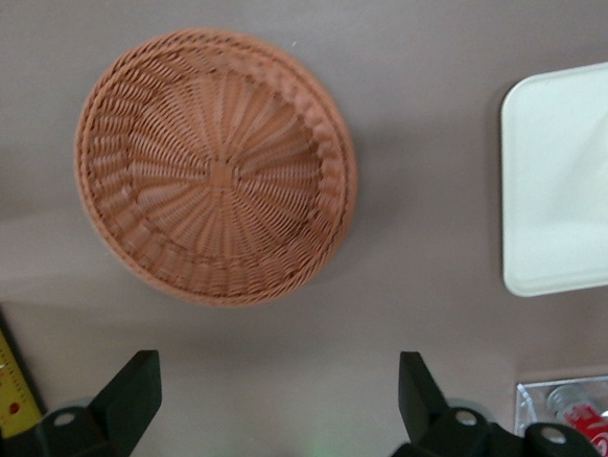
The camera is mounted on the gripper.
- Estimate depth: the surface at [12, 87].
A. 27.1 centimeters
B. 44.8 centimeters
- B
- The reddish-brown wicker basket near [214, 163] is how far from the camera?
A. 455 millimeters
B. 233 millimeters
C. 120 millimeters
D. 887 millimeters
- A
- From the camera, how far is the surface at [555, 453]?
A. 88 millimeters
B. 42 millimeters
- A
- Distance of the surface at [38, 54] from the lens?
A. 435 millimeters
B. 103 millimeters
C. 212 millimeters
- A
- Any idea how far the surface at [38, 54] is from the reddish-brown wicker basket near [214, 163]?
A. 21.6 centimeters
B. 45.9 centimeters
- A
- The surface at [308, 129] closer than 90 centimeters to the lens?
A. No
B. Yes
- B
